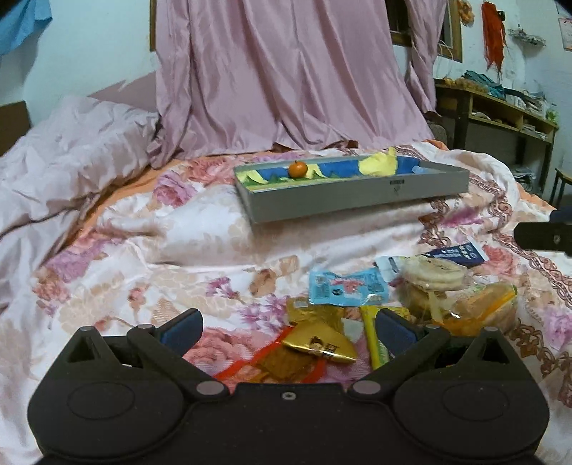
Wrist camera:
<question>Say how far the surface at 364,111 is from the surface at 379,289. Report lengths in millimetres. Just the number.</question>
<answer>894</answer>
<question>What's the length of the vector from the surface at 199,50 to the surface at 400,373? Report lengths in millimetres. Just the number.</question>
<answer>1142</answer>
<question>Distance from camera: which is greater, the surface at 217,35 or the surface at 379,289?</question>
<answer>surface at 217,35</answer>
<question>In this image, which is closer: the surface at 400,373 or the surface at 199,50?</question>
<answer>surface at 400,373</answer>
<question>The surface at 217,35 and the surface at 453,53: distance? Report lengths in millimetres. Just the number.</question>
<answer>1387</answer>
